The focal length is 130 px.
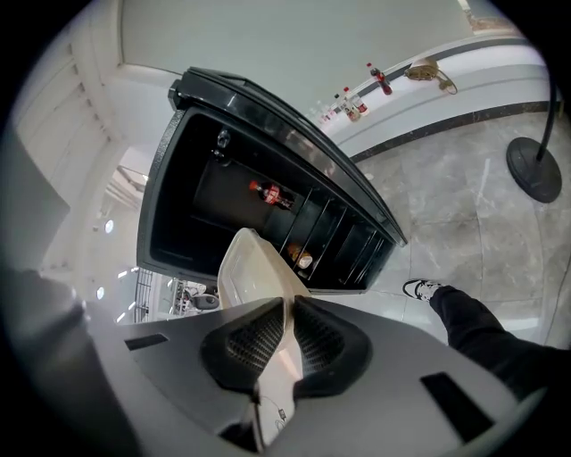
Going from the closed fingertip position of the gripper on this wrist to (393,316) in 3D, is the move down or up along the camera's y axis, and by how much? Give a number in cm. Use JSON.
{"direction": "down", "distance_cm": 50.9}

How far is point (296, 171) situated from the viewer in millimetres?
353

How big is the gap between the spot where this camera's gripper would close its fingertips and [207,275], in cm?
30.2

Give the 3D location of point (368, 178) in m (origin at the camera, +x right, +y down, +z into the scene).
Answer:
(0.774, -0.497, 1.144)

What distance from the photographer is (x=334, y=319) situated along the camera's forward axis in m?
0.072

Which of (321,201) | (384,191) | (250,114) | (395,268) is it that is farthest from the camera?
(384,191)

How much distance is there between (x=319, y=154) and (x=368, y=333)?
31.1 centimetres

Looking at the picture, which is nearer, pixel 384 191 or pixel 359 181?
pixel 359 181

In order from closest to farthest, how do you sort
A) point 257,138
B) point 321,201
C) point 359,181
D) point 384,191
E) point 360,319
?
point 360,319 → point 257,138 → point 359,181 → point 321,201 → point 384,191

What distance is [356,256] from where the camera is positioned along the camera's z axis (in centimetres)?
79.4

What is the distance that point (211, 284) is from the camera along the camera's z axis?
1.058 feet

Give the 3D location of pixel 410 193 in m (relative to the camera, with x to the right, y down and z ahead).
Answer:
(0.921, -0.272, 0.784)

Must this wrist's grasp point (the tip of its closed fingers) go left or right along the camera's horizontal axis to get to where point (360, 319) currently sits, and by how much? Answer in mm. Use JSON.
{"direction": "right", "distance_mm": 51}

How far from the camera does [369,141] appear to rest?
0.996m

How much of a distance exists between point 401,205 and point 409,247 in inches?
12.72

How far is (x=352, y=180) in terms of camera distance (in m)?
0.332

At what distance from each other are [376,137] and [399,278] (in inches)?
45.79

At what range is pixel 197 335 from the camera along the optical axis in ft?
0.160

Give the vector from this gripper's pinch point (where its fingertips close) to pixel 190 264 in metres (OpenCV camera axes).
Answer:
(-0.247, 0.039, 0.196)

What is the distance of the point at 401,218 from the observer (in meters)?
0.814

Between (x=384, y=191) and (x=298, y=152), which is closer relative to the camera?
(x=298, y=152)

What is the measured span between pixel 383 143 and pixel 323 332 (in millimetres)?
1507

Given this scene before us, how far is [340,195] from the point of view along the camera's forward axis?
40.5cm

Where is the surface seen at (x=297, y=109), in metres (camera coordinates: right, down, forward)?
(0.095, -1.153, 1.040)

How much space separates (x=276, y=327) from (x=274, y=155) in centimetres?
32.9

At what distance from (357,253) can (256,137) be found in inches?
32.36

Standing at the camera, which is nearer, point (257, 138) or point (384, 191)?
point (257, 138)
